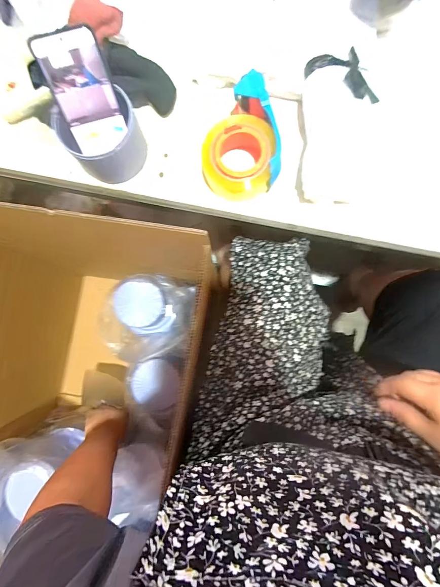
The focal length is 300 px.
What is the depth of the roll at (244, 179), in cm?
44.3
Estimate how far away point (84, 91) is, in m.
0.398
